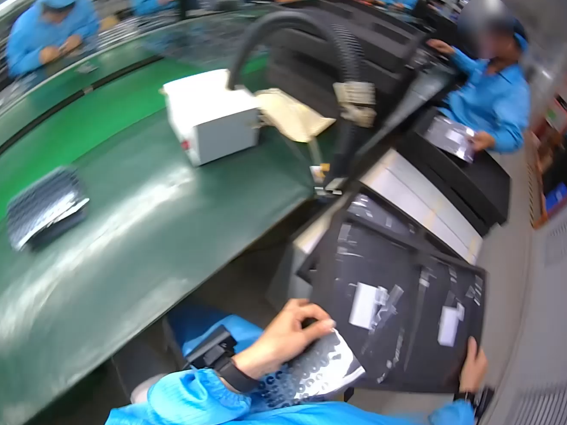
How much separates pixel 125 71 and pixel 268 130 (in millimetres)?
524

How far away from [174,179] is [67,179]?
213mm

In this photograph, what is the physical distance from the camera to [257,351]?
0.286m

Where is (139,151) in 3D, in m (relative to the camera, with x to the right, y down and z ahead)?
(-0.281, -0.123, 0.456)

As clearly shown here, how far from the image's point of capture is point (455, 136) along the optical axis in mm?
748

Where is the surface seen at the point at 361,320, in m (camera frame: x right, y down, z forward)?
(0.135, 0.179, 0.407)

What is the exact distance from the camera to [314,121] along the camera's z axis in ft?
1.917

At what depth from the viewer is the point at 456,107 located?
1029 mm

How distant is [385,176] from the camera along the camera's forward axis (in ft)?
2.326

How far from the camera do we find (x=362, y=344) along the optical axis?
0.392 m

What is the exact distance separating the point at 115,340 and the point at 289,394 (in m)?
0.265

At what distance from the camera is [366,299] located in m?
0.424

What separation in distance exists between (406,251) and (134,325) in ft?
1.642

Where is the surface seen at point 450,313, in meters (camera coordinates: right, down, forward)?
(0.353, 0.204, 0.441)

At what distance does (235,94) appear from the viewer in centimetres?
44.7

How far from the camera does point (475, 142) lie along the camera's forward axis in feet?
2.233

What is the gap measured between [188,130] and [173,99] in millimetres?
79

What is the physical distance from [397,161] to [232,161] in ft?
1.751
